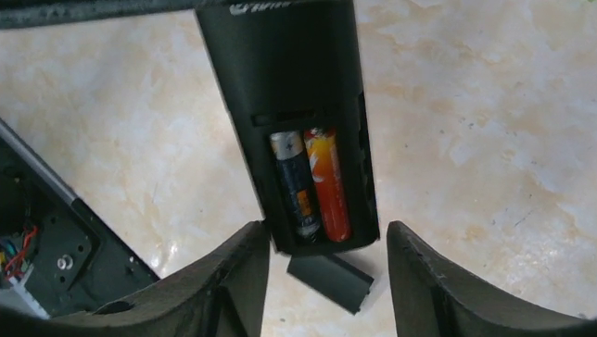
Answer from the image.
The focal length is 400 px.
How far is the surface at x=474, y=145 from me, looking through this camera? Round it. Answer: 26 centimetres
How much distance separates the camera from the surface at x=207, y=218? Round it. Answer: 34 centimetres
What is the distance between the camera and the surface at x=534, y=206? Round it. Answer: 25 centimetres
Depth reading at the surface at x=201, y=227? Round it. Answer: 35 centimetres
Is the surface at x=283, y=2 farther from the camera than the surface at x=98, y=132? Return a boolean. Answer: false
